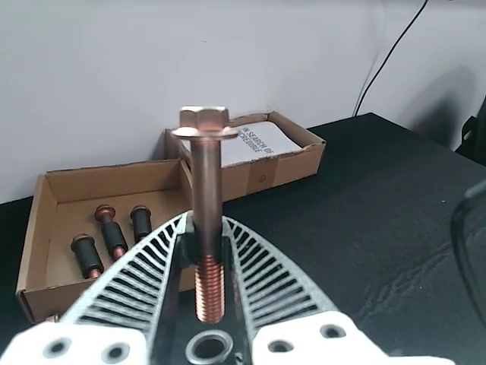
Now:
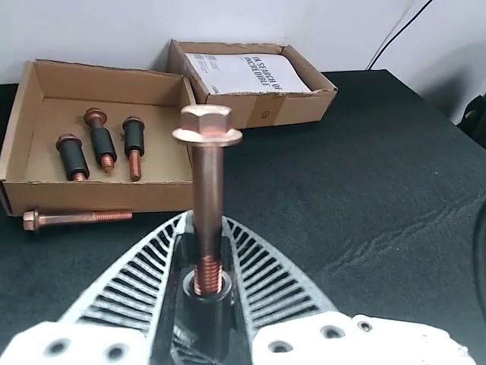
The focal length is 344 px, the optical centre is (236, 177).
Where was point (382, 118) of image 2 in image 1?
[377, 159]
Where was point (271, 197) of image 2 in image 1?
hidden
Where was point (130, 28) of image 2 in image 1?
[127, 128]
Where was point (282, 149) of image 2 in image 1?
[285, 208]
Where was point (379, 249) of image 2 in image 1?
[401, 291]
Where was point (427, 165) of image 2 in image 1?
[432, 196]
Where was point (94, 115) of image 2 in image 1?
[103, 212]
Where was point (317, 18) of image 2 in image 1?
[293, 83]
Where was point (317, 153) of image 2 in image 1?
[319, 206]
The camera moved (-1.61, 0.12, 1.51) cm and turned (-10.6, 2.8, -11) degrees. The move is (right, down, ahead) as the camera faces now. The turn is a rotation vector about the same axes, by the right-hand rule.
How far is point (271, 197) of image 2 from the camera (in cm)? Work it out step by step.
Match in image 1: hidden, so can't triangulate
Depth ≈ 34.0 cm
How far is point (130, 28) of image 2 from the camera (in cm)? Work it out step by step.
Match in image 1: (127, 128)
Lens distortion: small
Corrected for the turn = (127, 128) rotated by (10.6, -2.8, 11) degrees = (121, 36)
Disparity in x = 121 − 130 = -9 px, too small to triangulate
Depth ≈ 39.3 cm
